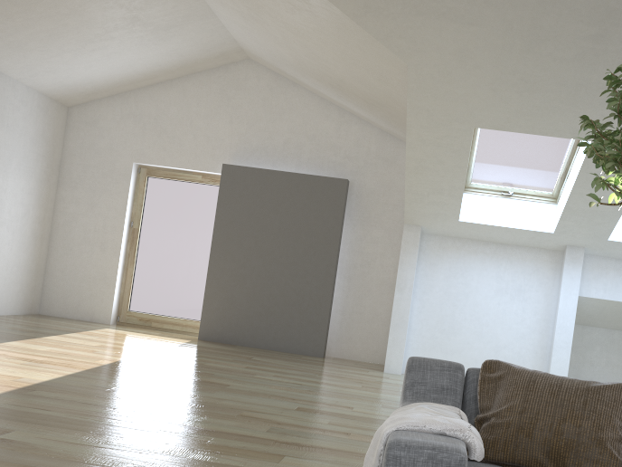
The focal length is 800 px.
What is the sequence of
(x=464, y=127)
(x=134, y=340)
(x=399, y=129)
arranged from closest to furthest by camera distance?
1. (x=464, y=127)
2. (x=134, y=340)
3. (x=399, y=129)

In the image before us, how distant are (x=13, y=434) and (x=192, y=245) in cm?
706

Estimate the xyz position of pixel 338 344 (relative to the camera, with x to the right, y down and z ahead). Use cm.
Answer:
(35, 142, 1020)

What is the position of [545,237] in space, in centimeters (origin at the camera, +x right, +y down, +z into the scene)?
(262, 4, 881)

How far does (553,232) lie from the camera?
28.5ft

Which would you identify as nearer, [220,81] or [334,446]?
[334,446]

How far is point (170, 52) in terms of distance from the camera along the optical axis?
9.92 m

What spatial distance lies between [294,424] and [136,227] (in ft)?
21.2

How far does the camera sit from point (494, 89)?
6.66 meters

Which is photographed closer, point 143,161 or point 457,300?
point 457,300

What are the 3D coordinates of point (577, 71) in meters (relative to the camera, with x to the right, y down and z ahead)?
(2.09, -1.27, 6.25)

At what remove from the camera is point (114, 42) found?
30.5ft

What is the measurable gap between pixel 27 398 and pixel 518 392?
3.27 metres

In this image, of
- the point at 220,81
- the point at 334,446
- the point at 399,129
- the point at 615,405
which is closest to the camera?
the point at 615,405

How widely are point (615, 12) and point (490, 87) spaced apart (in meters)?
1.27

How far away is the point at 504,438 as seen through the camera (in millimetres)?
2416

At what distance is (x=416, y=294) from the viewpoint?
9259mm

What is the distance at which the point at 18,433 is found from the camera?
3851 mm

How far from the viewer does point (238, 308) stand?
10.1 m

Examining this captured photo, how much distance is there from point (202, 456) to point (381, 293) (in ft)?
21.3

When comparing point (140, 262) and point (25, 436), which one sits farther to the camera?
point (140, 262)

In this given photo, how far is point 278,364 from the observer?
8.47 meters

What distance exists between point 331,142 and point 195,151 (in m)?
1.79
